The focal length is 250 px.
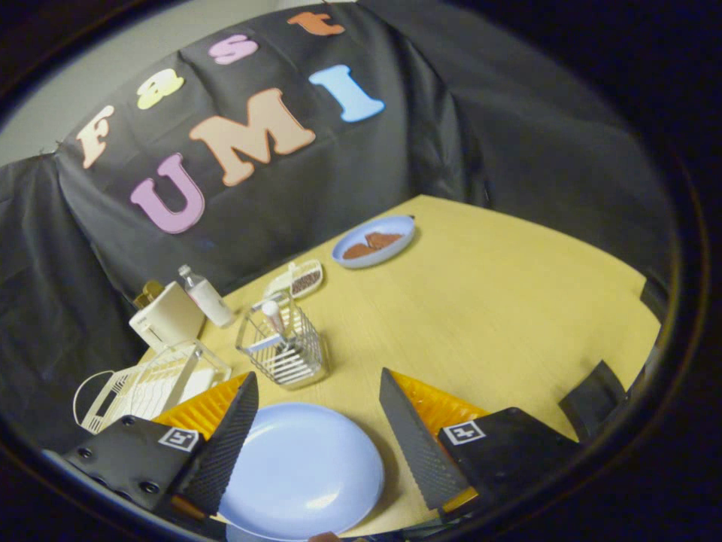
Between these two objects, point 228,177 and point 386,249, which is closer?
point 386,249

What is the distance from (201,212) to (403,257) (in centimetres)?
75.8

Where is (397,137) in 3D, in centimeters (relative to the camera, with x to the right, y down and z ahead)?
(14.0, -50.8, 70.5)

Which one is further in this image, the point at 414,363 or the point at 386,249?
the point at 386,249

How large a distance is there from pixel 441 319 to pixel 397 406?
21.7 centimetres

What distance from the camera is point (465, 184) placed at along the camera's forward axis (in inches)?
30.28

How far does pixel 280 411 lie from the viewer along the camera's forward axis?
222 millimetres

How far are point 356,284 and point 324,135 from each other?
2.036 ft

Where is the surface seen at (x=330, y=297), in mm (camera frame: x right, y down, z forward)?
(-56, 57, 452)

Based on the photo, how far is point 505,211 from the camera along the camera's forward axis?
31.20 inches

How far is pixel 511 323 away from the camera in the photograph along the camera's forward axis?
25.5cm

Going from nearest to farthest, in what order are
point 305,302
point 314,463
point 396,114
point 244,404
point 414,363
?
point 244,404, point 314,463, point 414,363, point 305,302, point 396,114

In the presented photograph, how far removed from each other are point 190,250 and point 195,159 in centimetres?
41.9

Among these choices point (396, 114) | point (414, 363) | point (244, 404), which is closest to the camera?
point (244, 404)

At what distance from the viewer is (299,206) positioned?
2.706 feet

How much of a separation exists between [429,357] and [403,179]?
2.294ft

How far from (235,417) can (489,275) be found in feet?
1.23

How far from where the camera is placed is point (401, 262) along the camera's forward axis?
47.6cm

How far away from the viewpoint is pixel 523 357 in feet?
0.68

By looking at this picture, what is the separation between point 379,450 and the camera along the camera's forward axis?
0.17 metres

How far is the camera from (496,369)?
211 millimetres

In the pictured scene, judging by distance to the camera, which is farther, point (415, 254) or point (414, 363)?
point (415, 254)

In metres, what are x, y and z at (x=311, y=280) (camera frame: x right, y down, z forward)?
(-0.107, 0.023, 0.531)
